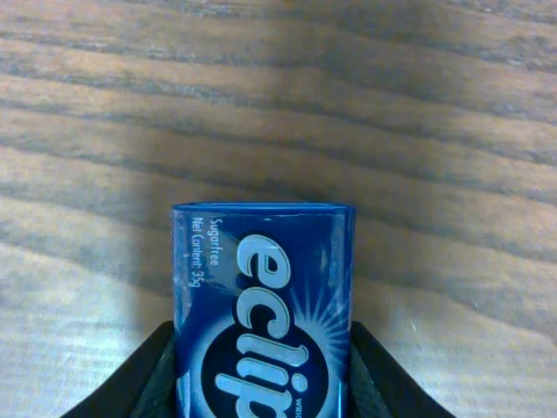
> Tell me how far into the scene the point at (107, 127) sits, measured from the camera. Report lengths in inches. Return JSON.
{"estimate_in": 3.8}
> Please tell me the depth of the point at (103, 192) as seen from the camera. Report lengths in inches. Return JSON.
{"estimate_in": 3.9}
> Tell me the distance between the camera and the point at (556, 228). Report lengths in inches. Return JSON.
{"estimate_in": 4.0}
